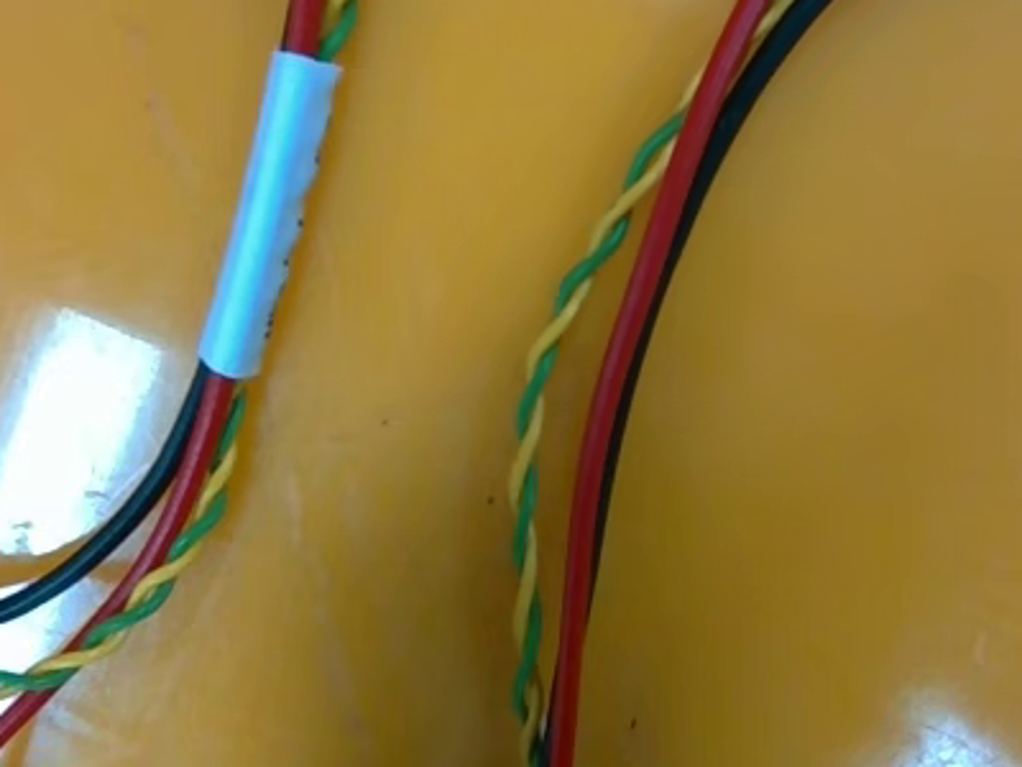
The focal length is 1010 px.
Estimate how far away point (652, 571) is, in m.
0.085
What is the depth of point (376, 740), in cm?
9.1
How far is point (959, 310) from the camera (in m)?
0.077
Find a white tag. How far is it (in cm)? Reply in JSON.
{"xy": [297, 106], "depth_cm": 6.9}
